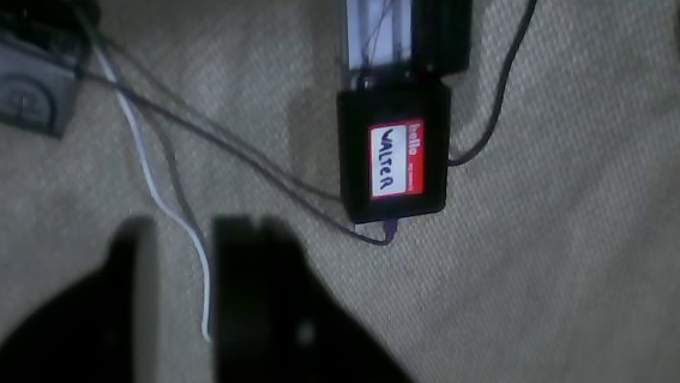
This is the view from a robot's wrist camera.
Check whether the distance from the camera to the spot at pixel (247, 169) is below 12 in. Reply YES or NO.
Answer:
NO
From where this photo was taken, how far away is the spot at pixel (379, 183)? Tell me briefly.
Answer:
Somewhere near 27.1 in.
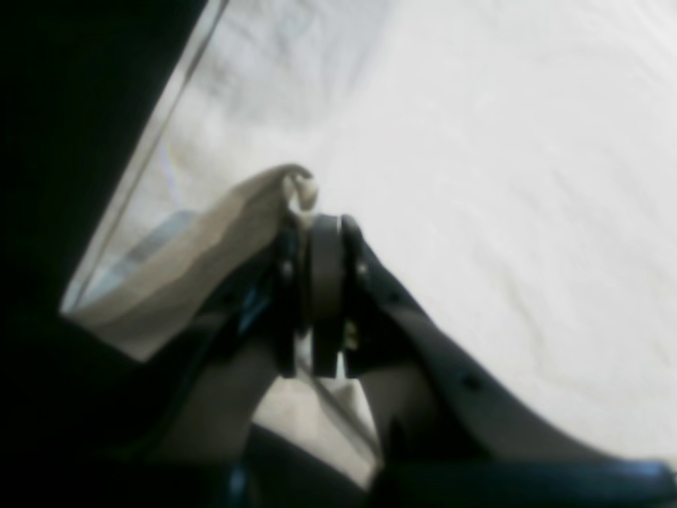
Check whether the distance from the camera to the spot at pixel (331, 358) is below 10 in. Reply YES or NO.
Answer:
YES
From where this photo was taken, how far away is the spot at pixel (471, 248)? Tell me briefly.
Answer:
Somewhere near 7.8 in.
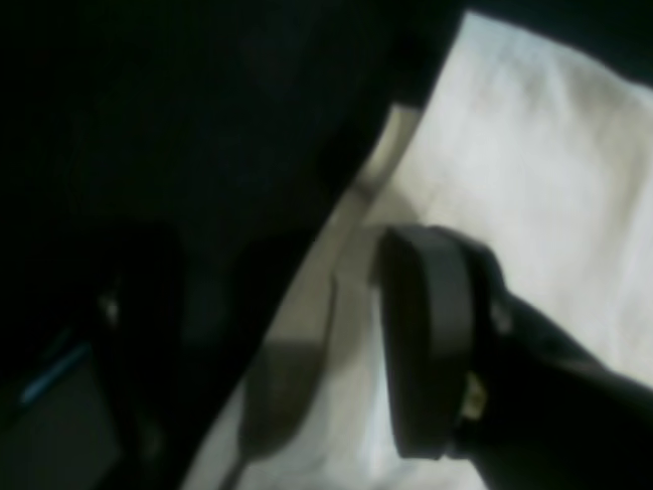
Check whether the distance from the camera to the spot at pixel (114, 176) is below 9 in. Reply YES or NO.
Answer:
YES
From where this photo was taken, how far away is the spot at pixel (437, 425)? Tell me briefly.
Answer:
Somewhere near 3.4 in.
